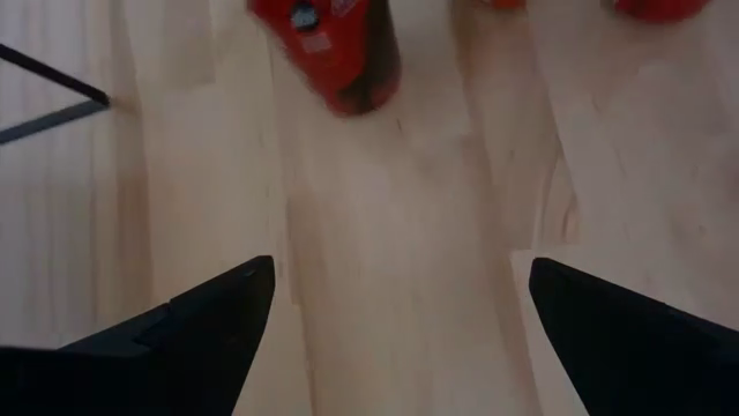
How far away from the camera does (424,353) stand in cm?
23.2

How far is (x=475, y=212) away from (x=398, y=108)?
88 millimetres

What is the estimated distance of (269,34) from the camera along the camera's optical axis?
11.22 inches

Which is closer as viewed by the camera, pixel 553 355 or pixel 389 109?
pixel 553 355

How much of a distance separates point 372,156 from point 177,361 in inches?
8.13

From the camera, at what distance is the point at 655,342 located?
66 mm

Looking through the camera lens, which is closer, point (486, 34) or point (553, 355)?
point (553, 355)

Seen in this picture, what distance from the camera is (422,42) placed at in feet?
0.857

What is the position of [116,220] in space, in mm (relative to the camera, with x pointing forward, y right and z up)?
(288, -199, -7)

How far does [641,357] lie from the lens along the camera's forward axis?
0.069m

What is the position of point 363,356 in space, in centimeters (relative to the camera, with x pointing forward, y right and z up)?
(23.8, -0.6, -9.3)

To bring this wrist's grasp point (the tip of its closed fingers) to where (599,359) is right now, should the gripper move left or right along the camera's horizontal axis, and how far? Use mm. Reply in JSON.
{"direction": "right", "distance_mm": 39}

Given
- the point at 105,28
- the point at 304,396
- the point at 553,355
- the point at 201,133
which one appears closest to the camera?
the point at 553,355

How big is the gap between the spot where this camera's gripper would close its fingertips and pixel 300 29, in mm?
124

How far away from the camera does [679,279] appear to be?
212 millimetres

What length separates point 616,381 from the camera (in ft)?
0.249

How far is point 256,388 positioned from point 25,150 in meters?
0.284

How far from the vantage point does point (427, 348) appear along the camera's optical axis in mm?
232

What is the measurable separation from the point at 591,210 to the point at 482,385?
0.125 metres

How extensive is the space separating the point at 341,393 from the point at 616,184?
0.214m

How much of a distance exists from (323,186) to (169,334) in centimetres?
20.2

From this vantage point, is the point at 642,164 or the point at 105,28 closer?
the point at 642,164

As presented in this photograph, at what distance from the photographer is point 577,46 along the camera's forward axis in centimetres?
24.1

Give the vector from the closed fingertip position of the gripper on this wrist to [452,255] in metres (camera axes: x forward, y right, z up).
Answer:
(0.127, 0.041, -0.009)

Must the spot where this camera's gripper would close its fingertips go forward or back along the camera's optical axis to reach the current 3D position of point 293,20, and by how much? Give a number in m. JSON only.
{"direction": "forward", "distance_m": 0.056}

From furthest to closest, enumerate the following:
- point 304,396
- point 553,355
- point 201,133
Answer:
point 201,133 > point 304,396 > point 553,355

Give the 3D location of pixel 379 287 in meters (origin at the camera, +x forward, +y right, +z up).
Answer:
(0.243, 0.005, -0.049)
